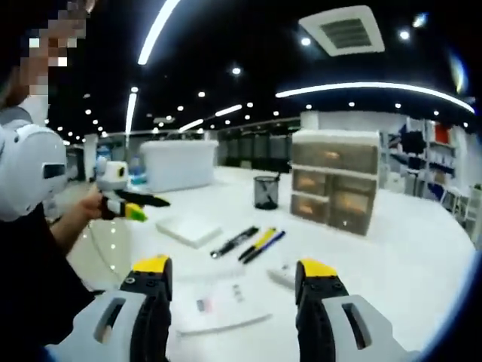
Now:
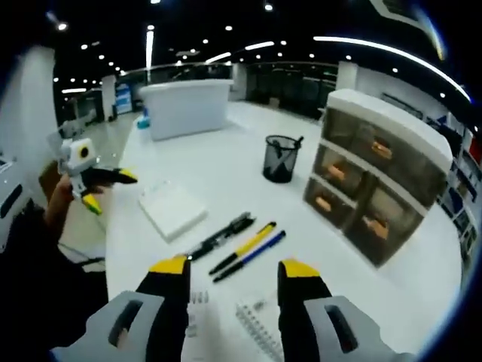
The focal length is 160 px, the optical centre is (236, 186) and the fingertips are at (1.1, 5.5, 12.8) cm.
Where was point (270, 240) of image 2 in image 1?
[275, 237]
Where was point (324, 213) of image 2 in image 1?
[308, 216]
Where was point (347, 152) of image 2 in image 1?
[312, 167]
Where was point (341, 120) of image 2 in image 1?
[304, 148]
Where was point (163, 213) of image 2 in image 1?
[186, 230]
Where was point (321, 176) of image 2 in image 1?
[299, 191]
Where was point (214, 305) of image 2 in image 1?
[250, 276]
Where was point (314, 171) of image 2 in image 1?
[293, 189]
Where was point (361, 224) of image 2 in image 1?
[337, 210]
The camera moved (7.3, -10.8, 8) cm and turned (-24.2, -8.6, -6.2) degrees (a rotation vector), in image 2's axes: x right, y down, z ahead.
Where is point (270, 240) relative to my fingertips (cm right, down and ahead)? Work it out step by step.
Same point in image 1: (275, 237)
Lens distortion: small
With the camera's turn undone = (275, 237) rotated by (24.2, 8.6, 6.2) degrees = (297, 174)
Disparity in y = 174 - 240 = -66 px
Pixels from centre = 174 - 186 = -12 px
Depth = (focal length * move down - pixels from centre * move ahead) / disparity = (160 * (-10.8) - (-12) * 8) / (-66) = (-1728 - (-96)) / (-66) = -1632 / (-66) = 24.7 cm
Right of the camera ~ 5.5 cm
Down from the camera ~ 8.8 cm
From the fingertips = (right, down, depth) - fingertips = (5.5, 8.8, 24.7) - (1.1, 5.5, 12.8) = (4.4, 3.3, 11.9) cm
Would closing now pinch that exact spot? no
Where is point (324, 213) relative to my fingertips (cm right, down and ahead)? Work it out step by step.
Same point in image 1: (308, 216)
Lens distortion: large, but it has little effect on this depth
With the camera's turn undone = (308, 216) rotated by (24.2, 8.6, 6.2) degrees = (339, 157)
Disparity in y = 157 - 213 = -56 px
Pixels from centre = 157 - 186 = -29 px
Depth = (focal length * move down - pixels from centre * move ahead) / disparity = (160 * (-10.8) - (-29) * 8) / (-56) = (-1728 - (-232)) / (-56) = -1496 / (-56) = 26.7 cm
Right of the camera ~ 16.8 cm
Down from the camera ~ 5.0 cm
From the fingertips = (right, down, depth) - fingertips = (16.8, 5.0, 26.7) - (1.1, 5.5, 12.8) = (15.7, -0.5, 13.9) cm
Would closing now pinch that exact spot? no
